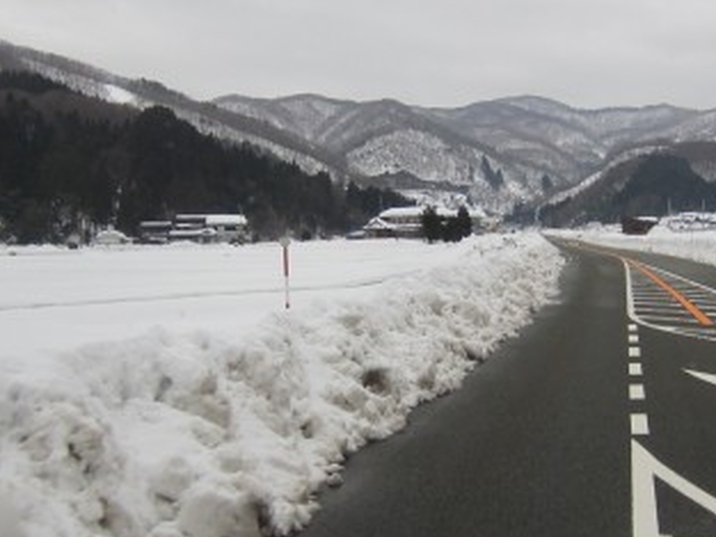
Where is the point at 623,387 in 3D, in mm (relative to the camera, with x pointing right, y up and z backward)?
(2749, -1228, -7908)

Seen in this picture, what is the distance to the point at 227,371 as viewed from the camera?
562cm

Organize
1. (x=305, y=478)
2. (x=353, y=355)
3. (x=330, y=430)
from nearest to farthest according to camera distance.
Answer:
(x=305, y=478) → (x=330, y=430) → (x=353, y=355)

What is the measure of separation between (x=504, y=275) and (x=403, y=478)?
13.6 metres

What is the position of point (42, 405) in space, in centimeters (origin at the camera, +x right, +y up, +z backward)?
(-154, -67, -403)

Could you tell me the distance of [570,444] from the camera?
5.80m

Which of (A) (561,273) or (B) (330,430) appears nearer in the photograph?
(B) (330,430)

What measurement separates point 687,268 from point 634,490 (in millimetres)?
30046

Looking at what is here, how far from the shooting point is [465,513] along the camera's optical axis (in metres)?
4.47

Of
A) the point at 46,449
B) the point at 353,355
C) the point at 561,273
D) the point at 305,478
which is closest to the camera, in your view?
the point at 46,449

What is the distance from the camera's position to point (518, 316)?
47.1 feet

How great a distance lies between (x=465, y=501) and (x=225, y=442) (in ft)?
4.86

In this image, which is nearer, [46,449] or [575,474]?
[46,449]

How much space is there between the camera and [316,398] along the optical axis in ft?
20.2

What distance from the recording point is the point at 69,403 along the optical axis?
13.5 feet

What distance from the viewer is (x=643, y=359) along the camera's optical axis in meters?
9.63

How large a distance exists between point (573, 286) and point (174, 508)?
20007mm

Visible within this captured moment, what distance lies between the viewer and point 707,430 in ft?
20.0

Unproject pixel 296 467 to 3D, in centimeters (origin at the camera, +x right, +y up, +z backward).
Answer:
(-37, -124, -496)

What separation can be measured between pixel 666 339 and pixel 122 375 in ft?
29.4

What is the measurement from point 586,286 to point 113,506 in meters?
20.4

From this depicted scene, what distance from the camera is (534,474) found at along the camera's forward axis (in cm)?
513
